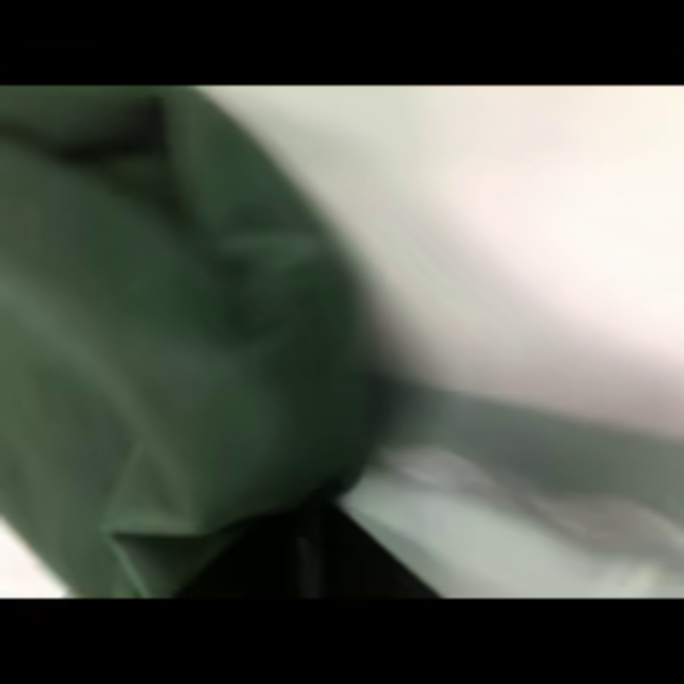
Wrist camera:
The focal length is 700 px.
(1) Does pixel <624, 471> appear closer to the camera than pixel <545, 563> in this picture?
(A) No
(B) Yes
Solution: B
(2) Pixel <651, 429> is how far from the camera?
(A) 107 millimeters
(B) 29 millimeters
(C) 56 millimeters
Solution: A
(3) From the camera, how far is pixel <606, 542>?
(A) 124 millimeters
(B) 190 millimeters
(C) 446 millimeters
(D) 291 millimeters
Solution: A
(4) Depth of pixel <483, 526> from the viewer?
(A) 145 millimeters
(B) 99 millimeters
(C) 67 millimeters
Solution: A
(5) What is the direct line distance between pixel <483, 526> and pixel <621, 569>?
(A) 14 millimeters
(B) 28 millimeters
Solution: B
